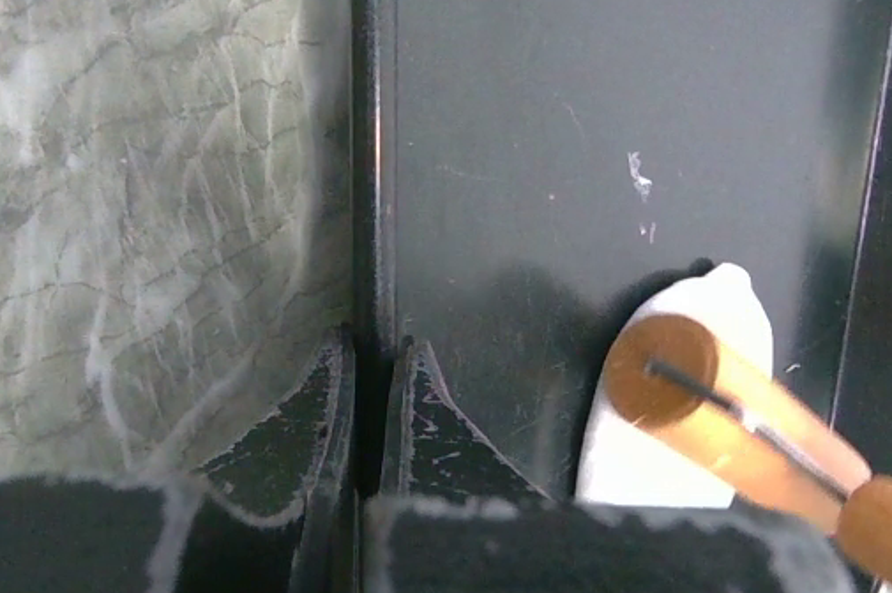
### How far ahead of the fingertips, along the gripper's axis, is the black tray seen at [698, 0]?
0.097m or so.

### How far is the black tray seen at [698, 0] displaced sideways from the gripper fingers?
0.078m to the right, approximately.

